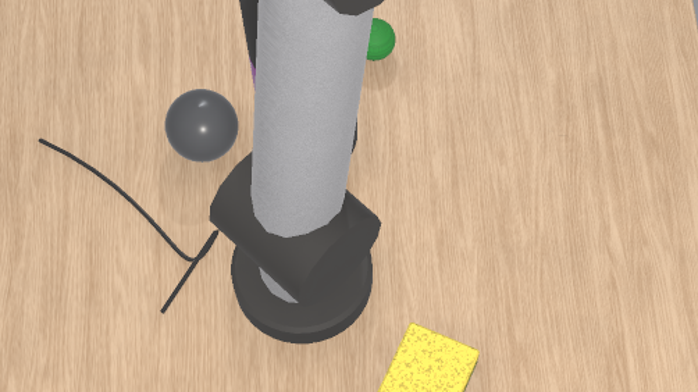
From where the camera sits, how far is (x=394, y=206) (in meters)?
1.17

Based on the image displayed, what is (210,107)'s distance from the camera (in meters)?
1.15

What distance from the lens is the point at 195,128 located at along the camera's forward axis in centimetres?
114.4

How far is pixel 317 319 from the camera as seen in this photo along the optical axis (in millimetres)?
1091

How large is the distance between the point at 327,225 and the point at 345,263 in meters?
0.06

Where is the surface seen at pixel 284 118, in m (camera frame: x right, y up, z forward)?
(-0.043, 0.051, 0.860)

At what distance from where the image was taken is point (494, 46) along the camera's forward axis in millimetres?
1246

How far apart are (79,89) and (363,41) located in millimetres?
499

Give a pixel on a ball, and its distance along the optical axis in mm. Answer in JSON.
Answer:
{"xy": [380, 41], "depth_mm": 1210}

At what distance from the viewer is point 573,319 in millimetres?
1123

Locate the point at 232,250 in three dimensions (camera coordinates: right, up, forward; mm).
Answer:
(-104, -49, 1158)

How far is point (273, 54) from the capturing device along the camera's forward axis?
32.03 inches

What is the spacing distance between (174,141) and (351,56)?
0.38 meters

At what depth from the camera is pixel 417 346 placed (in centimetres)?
108.7

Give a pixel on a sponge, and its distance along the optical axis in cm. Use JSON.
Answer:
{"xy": [420, 391], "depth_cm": 107.0}
